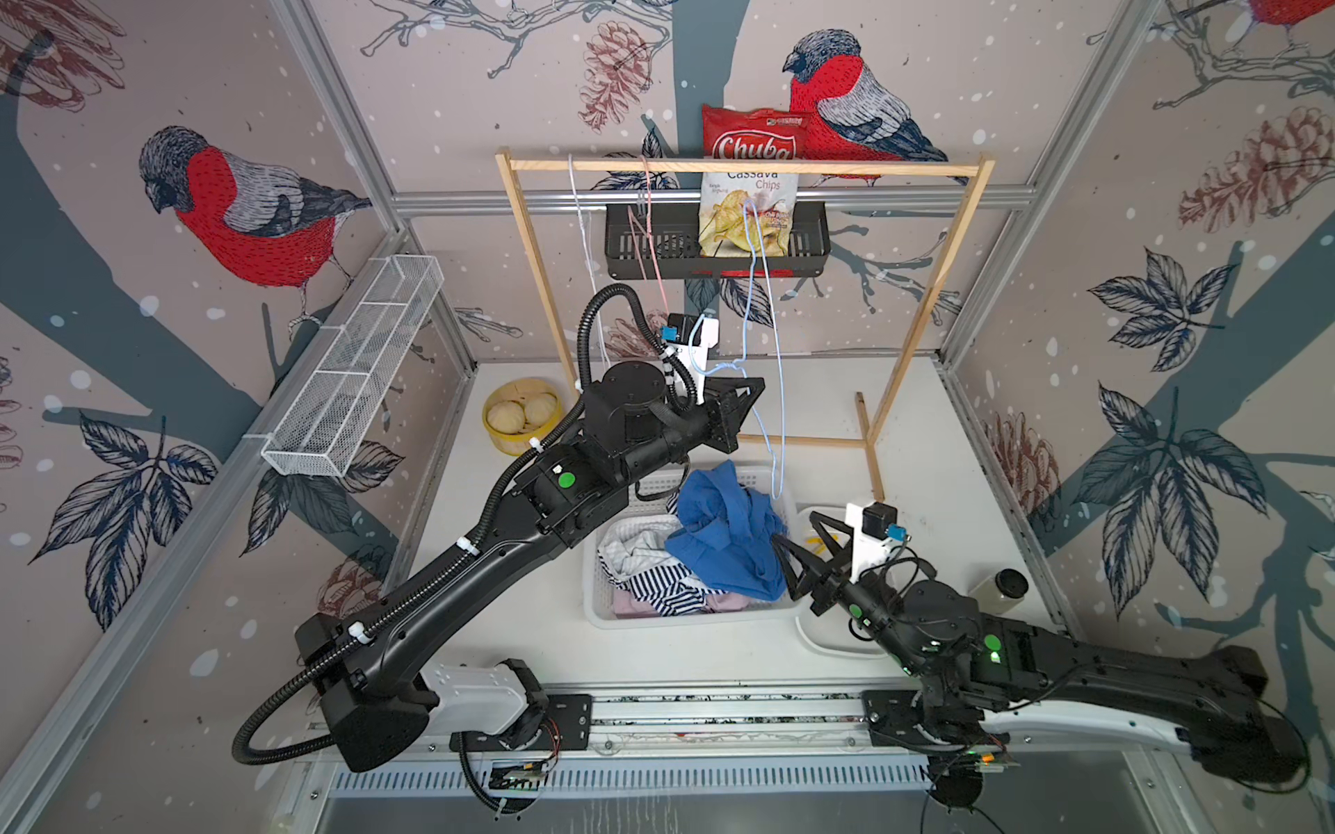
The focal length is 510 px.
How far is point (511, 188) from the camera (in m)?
0.660
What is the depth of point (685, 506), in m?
0.882
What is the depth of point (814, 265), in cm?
94.3
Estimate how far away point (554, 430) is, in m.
0.499
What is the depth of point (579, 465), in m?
0.470
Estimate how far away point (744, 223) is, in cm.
89.6
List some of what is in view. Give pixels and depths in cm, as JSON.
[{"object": "white wire mesh shelf", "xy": [388, 319], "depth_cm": 87.4}]
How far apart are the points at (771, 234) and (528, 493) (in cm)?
63.9
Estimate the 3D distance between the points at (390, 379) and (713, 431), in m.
0.547
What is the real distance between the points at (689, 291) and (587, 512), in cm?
80.4
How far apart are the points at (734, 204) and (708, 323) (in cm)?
45.0
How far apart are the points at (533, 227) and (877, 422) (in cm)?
71.5
